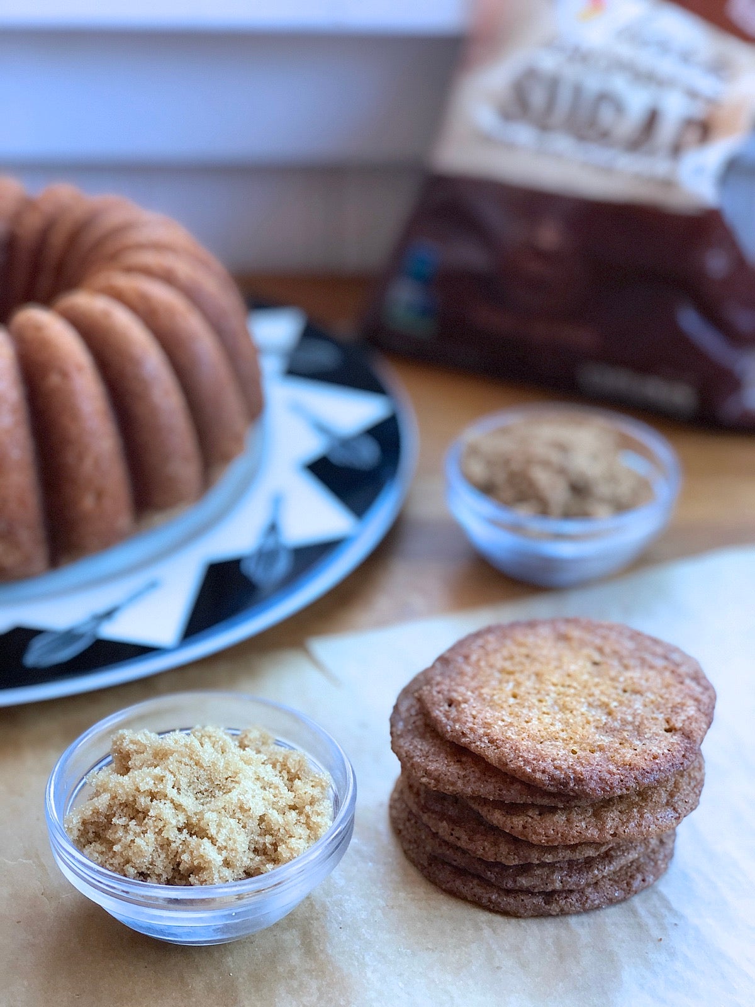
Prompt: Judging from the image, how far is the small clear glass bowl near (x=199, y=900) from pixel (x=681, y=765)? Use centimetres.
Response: 14.0 cm.

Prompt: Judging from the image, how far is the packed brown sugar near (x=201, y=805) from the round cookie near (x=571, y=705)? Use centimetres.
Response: 11.5 cm.

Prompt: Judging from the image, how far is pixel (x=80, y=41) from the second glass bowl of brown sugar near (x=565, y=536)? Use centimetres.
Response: 39.6 cm.

